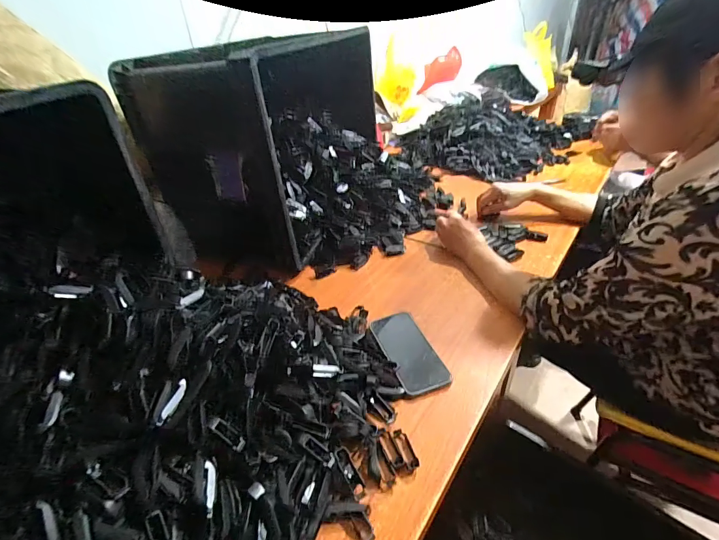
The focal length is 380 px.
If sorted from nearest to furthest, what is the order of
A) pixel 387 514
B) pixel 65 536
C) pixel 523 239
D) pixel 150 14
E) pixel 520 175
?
pixel 65 536
pixel 387 514
pixel 523 239
pixel 150 14
pixel 520 175

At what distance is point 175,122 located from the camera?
0.78 metres

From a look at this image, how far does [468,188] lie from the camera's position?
111.6 centimetres

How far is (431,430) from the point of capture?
0.51m

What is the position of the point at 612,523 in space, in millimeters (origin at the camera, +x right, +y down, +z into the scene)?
(490, 490, 736)

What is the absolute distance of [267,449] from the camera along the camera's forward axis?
0.44 m

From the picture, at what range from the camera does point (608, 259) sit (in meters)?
0.56

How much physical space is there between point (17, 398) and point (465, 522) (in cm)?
80.6

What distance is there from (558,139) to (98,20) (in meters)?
1.43

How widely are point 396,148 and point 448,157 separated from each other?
25.6 centimetres

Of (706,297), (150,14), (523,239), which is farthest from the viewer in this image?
(150,14)

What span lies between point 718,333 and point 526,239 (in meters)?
0.38

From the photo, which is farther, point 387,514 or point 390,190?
point 390,190

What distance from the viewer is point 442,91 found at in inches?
66.61

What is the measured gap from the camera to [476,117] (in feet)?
4.20

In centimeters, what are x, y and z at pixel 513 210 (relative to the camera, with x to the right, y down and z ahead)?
(37.6, -14.6, 92.8)

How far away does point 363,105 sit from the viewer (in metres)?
1.10

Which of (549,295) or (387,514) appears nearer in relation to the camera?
(387,514)

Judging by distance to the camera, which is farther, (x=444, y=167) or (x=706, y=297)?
(x=444, y=167)

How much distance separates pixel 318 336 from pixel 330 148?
62.4cm

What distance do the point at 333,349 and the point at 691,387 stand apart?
0.56 m

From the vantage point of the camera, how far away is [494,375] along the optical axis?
1.858 ft

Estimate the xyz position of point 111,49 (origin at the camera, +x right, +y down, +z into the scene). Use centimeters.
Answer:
(-59.3, -52.7, 90.6)
